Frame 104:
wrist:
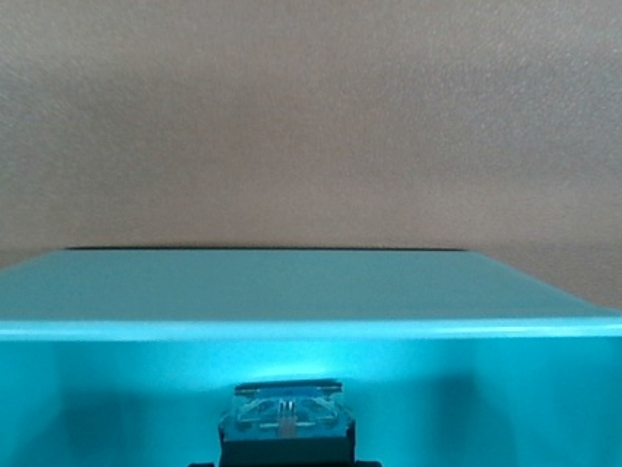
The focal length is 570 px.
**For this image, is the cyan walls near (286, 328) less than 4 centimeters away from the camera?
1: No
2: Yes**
1

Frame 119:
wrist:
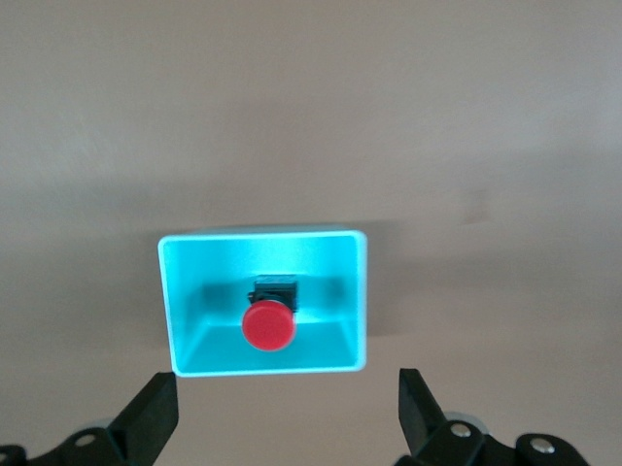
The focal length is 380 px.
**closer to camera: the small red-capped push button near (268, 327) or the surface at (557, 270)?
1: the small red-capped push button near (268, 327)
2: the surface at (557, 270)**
1

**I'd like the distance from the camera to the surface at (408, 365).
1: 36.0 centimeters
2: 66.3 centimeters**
1

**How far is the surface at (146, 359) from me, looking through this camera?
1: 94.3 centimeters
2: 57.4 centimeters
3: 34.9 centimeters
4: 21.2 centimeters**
3

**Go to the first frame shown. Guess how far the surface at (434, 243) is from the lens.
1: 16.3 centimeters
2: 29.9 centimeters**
1

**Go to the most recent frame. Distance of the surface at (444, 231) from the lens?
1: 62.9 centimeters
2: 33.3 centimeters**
2

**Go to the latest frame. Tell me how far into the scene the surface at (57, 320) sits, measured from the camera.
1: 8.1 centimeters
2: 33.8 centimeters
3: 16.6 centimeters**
2

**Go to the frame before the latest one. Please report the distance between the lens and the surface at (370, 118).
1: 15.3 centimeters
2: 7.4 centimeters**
1

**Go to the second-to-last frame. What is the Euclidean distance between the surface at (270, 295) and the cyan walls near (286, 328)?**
1.9 centimeters.

